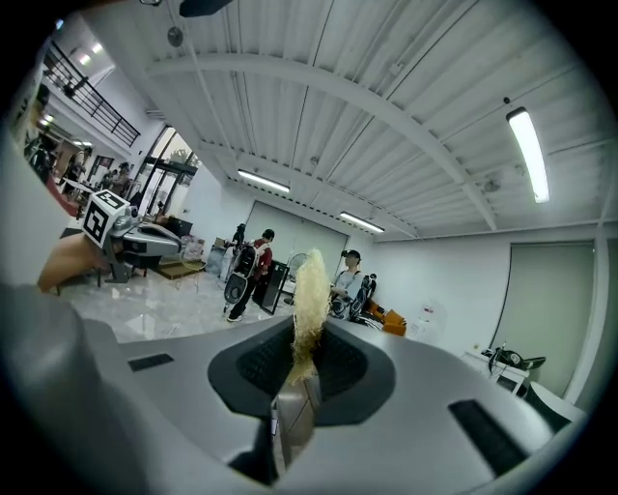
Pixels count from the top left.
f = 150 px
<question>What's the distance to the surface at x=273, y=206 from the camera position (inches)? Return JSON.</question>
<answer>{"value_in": 185.9}</answer>
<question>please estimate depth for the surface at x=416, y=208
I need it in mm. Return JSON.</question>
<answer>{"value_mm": 2496}</answer>
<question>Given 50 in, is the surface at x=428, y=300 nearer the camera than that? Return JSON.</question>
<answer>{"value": false}</answer>
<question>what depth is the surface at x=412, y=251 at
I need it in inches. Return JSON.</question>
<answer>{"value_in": 135.4}</answer>
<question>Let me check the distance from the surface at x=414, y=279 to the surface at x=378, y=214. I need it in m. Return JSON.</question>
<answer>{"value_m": 1.871}</answer>
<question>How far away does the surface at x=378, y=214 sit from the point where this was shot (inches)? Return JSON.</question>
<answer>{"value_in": 122.9}</answer>
